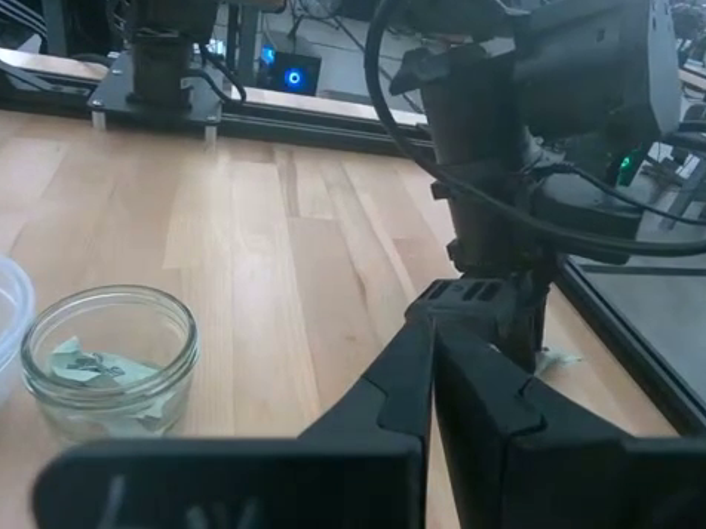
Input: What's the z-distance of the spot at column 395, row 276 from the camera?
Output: Around 399 millimetres
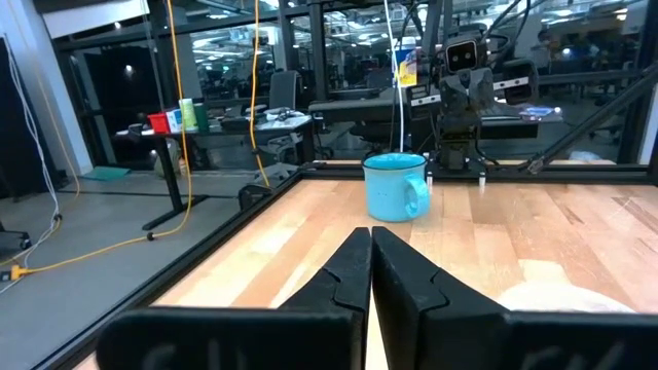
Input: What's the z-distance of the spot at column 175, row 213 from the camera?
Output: Around 2771 millimetres
